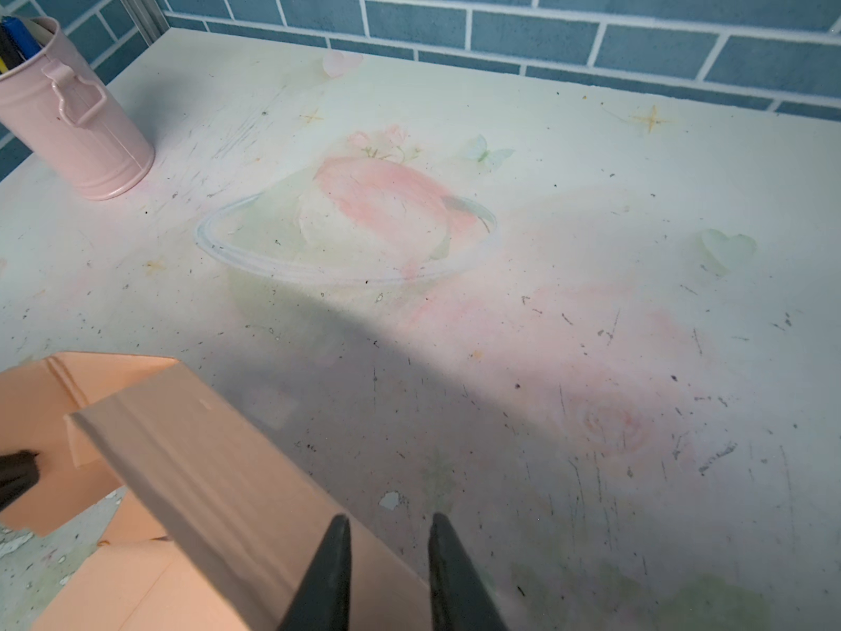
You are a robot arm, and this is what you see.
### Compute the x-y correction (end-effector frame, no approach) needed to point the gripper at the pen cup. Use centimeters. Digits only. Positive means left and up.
29.2, 11.4

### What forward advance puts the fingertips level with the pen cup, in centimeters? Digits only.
29.5

